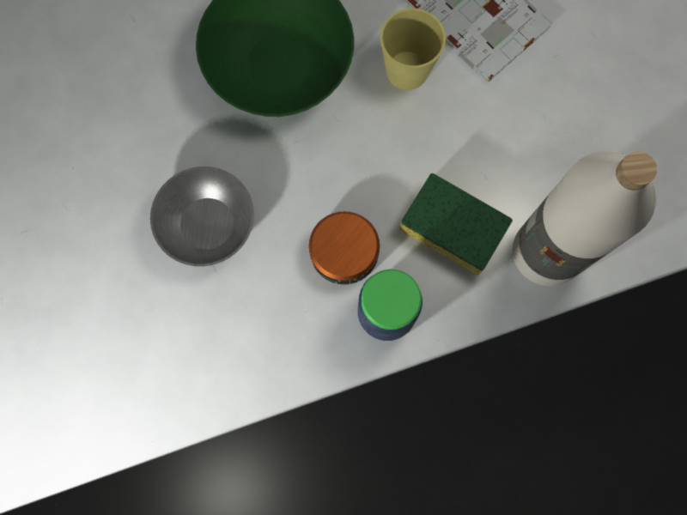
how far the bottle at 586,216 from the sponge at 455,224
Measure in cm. 23.5cm.
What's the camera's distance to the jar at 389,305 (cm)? 86.2cm.
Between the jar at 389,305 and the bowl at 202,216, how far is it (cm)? 27.6cm.
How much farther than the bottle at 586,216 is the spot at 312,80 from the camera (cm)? 29.0cm.
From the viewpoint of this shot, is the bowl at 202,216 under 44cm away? No.
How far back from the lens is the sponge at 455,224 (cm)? 95.0cm.
